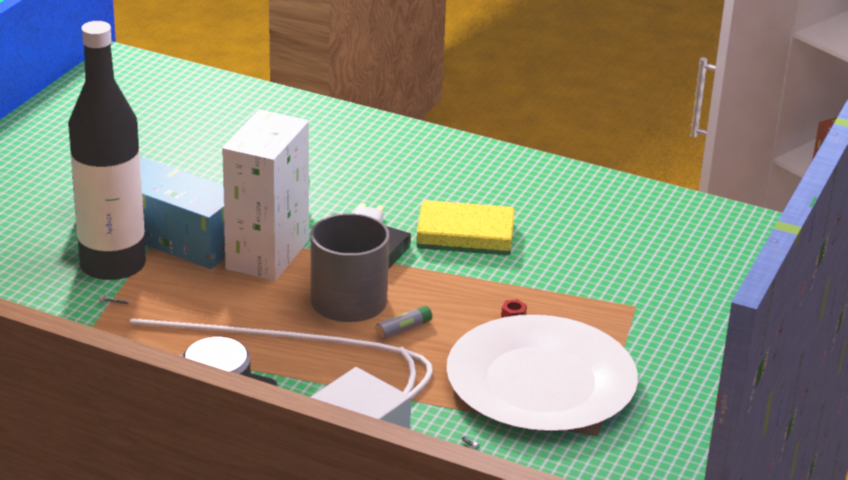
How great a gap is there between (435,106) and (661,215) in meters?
1.543

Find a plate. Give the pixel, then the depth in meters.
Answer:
(542,372), 1.932 meters

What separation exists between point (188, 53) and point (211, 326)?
6.518 feet

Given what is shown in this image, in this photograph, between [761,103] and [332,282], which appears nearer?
[332,282]

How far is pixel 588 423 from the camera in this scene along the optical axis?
184.2 centimetres

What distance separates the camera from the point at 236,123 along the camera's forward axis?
2378mm

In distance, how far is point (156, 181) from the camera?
2.107 metres

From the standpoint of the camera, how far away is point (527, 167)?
2.306 metres

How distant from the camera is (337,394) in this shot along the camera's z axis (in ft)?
5.882

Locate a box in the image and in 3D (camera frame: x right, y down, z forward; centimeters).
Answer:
(266, 194), at (-17.6, -5.1, 200.8)

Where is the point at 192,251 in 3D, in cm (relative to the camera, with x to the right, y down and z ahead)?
(-26.8, 1.3, 208.4)

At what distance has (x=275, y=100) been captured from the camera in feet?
7.988

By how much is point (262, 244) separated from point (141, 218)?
141mm

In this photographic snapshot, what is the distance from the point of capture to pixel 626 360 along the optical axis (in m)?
1.937

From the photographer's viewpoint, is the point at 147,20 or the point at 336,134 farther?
the point at 147,20

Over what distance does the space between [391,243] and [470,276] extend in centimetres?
10.1

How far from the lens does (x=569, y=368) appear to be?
193.9 centimetres

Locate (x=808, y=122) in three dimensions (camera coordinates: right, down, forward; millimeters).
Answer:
(664, -203, 3110)
